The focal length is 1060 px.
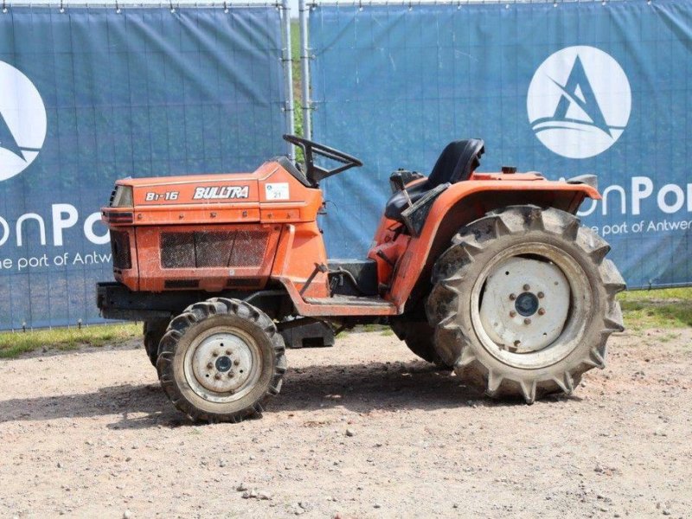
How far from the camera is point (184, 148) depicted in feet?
30.5

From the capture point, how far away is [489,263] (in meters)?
6.60

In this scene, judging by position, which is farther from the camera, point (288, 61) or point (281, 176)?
point (288, 61)

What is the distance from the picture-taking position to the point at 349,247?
31.7ft

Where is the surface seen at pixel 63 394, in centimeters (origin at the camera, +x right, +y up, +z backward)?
(-202, -96, -757)

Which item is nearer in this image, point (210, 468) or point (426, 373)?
point (210, 468)

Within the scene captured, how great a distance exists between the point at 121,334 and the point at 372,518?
5.58m

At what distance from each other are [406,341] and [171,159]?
2893 millimetres

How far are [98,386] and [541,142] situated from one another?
4.71m

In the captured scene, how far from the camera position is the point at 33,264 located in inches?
361

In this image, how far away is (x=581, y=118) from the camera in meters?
9.99

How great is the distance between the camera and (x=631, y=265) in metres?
10.2

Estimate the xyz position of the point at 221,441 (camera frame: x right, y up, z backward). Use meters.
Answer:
(-0.70, -1.03, -5.97)

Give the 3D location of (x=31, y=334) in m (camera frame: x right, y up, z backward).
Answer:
(-2.87, -0.68, -9.67)

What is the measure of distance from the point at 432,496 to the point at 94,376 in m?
4.02

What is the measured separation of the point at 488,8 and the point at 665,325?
330 cm

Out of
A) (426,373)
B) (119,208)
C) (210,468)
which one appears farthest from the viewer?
(426,373)

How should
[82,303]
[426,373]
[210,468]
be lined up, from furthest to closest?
[82,303] → [426,373] → [210,468]

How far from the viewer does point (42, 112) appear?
912cm

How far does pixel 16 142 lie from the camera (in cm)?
909

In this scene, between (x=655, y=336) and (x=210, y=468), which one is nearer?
(x=210, y=468)

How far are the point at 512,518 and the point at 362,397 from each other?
2580mm

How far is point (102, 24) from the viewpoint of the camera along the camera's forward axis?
9180mm
